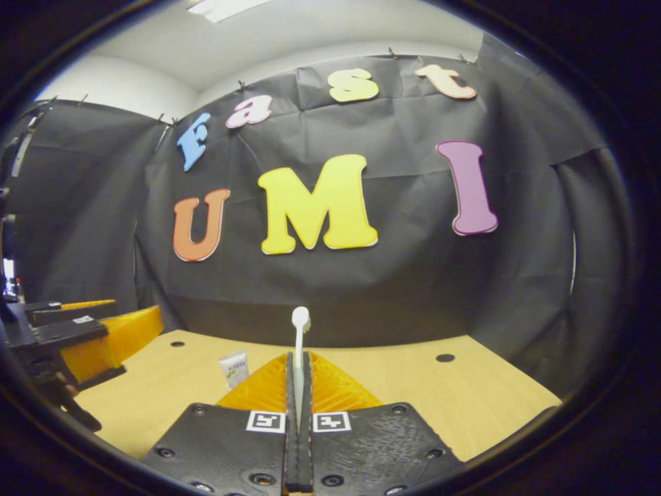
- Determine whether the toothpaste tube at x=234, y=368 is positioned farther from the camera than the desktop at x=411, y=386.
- No
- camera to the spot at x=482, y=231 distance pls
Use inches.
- 19.9 inches
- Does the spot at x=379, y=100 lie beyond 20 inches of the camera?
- Yes
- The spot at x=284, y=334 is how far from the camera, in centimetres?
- 68.7 centimetres
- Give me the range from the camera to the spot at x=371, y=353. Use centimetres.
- 59.4 centimetres
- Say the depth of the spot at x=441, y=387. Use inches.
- 13.4 inches
